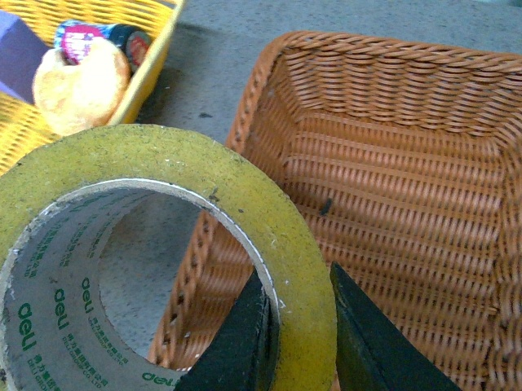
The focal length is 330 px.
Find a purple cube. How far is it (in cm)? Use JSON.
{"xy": [22, 50], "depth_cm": 31.1}
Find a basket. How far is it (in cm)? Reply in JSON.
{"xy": [390, 138], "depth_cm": 27.4}
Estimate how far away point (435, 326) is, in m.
0.221
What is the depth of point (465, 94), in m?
0.247
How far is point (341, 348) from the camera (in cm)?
8.4
